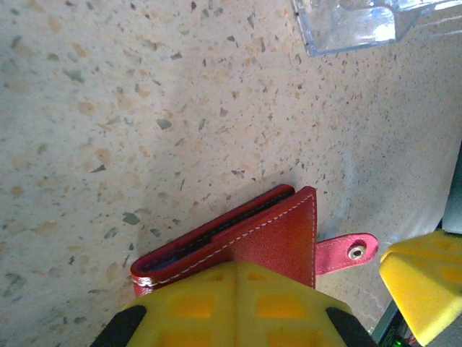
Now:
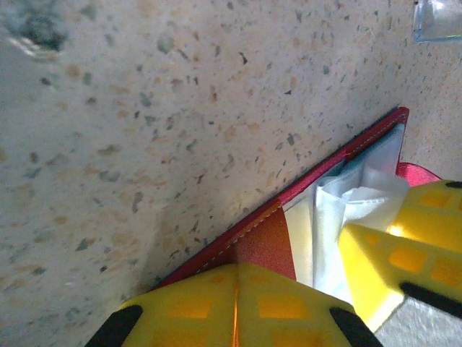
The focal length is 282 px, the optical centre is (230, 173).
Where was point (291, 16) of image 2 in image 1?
[61, 81]
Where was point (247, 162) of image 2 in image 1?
[56, 271]
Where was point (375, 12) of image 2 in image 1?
[230, 38]
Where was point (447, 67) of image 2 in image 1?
[376, 68]
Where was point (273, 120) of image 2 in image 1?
[86, 209]
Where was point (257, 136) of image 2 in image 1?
[60, 238]
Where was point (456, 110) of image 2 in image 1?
[406, 106]
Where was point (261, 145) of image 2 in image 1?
[75, 244]
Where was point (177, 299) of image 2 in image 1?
on the gripper
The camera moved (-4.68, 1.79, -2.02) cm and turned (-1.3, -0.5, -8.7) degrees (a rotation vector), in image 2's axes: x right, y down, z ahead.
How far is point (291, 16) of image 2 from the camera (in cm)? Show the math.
Match in image 1: (61, 81)
Lens distortion: small
With the camera's turn undone = (61, 81) rotated by (1.3, 0.5, 8.7) degrees = (79, 50)
Disparity in x = 79 - 291 = -212 px
Pixels from centre = 79 - 230 = -151 px
Depth = (focal length * move right - pixels from centre * move ahead) / disparity = (282 * (-4.68) - (-151) * (-2.02)) / (-212) = (-1319.76 - 305.02) / (-212) = -1624.78 / (-212) = 7.7 cm
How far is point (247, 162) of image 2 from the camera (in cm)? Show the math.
Match in image 1: (56, 271)
Lens distortion: small
With the camera's turn undone = (56, 271) rotated by (1.3, 0.5, 8.7) degrees = (48, 237)
Disparity in x = 48 - 247 = -199 px
Pixels from centre = 48 - 230 = -182 px
Depth = (focal length * move right - pixels from centre * move ahead) / disparity = (282 * (-4.68) - (-182) * (-2.02)) / (-199) = (-1319.76 - 367.64) / (-199) = -1687.4 / (-199) = 8.5 cm
